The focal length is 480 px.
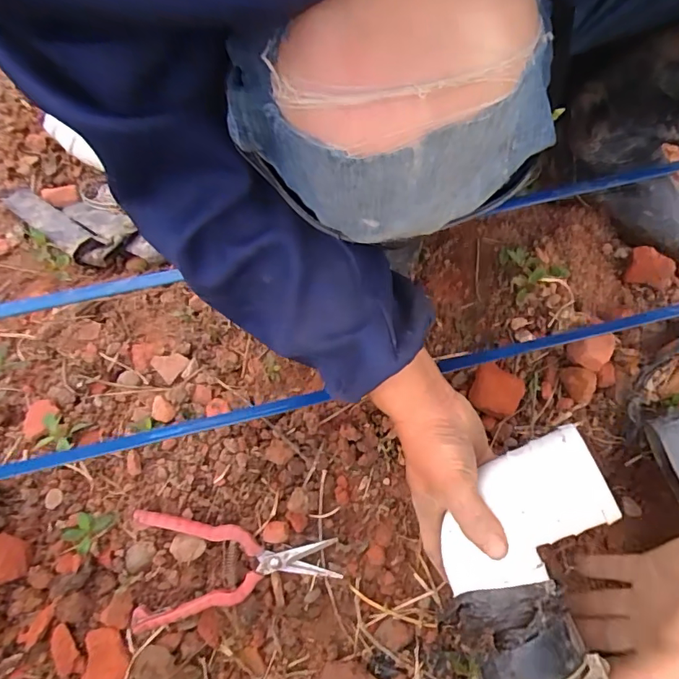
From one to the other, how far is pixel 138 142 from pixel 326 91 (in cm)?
16.7

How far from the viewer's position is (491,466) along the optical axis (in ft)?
1.132

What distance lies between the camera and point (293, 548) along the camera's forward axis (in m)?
0.445

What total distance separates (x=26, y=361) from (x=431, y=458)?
0.485 metres

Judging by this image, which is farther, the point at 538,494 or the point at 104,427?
the point at 104,427

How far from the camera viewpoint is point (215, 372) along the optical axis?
0.518 metres

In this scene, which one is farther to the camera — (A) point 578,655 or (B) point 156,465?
(B) point 156,465

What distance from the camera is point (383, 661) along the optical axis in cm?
41.9

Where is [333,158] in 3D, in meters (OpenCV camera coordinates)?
(-0.002, -0.069, 0.191)

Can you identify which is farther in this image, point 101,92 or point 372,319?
point 372,319

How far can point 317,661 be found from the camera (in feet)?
1.401

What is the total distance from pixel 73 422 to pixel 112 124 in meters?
0.320

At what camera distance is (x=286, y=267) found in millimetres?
346

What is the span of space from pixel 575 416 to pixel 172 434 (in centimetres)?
38.6

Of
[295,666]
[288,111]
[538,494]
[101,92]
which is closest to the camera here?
[288,111]

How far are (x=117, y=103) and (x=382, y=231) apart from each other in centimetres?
16.4

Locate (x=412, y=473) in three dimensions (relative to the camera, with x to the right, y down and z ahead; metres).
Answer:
(0.055, 0.101, 0.354)

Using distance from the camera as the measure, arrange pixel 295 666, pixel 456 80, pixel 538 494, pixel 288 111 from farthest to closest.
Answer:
pixel 295 666, pixel 538 494, pixel 288 111, pixel 456 80

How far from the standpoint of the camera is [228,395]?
1.640ft

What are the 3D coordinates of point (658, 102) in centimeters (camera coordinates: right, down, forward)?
(30.4, -22.5, 45.1)

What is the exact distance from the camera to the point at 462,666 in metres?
0.420

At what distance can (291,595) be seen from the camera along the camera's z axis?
0.446m

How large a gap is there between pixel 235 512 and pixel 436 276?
33.4cm
